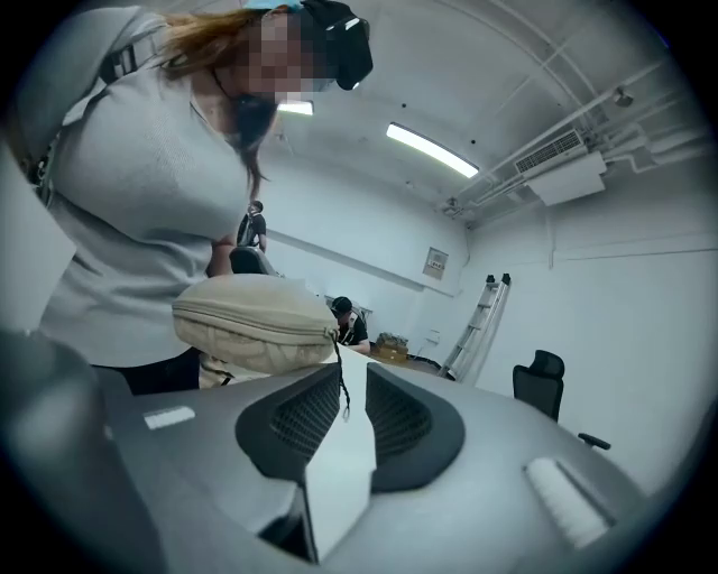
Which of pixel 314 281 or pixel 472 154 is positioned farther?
pixel 314 281

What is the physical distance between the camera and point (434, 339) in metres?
3.173

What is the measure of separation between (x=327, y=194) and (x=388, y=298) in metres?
2.321

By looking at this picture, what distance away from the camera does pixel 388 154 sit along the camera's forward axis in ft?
8.030

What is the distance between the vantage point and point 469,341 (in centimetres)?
230.8

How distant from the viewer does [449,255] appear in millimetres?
3253

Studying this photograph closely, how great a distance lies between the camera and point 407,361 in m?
2.961

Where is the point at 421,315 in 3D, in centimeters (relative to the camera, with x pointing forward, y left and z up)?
(316.0, -128.7, -69.7)

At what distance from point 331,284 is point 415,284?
161.3 cm

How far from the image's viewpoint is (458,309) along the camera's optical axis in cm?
300.8

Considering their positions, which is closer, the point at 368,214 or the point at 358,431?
the point at 358,431

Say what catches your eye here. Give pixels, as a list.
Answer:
- case (252, 320)

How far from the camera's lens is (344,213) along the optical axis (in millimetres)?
3055

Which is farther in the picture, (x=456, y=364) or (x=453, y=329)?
(x=453, y=329)

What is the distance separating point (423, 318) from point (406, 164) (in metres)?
2.896

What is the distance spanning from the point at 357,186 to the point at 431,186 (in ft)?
4.755

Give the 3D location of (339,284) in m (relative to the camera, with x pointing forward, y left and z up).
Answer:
(3.033, 0.298, -0.071)

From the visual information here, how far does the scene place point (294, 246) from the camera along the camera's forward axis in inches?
117.11
